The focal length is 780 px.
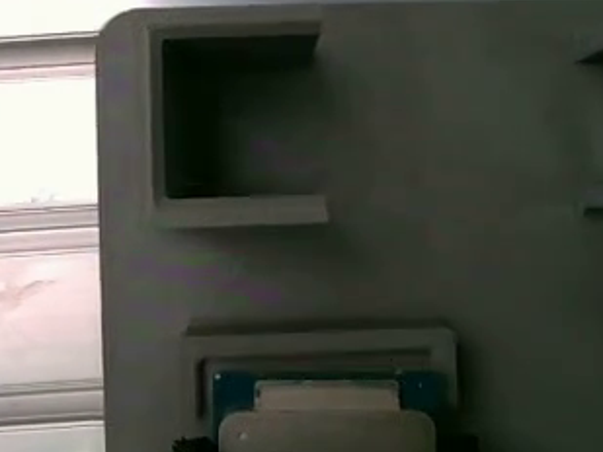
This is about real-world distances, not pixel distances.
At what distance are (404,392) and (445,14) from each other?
83 millimetres

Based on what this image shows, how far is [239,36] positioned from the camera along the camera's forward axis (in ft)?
0.440

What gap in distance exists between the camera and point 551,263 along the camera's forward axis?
6.94 inches

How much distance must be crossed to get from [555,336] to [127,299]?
0.096m

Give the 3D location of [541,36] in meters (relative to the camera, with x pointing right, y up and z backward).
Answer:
(0.054, 0.043, -0.173)

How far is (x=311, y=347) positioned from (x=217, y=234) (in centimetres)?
3.3

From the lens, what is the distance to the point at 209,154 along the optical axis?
0.172 meters

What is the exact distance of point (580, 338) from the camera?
0.583 feet

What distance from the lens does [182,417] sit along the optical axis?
0.534ft

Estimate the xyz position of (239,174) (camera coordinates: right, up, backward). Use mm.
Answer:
(-14, 12, -173)

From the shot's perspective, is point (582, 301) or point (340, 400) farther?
point (582, 301)

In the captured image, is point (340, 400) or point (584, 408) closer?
point (340, 400)

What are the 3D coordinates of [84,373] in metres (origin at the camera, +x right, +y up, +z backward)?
(-0.049, -0.033, -0.178)

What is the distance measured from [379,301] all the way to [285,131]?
0.142 ft

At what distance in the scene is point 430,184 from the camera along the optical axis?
0.174m

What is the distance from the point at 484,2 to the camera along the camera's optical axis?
17.3cm

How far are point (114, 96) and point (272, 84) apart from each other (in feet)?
0.116

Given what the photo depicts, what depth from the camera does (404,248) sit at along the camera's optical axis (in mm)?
175

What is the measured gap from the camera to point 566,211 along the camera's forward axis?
176 millimetres

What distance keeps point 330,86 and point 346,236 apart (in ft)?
0.111
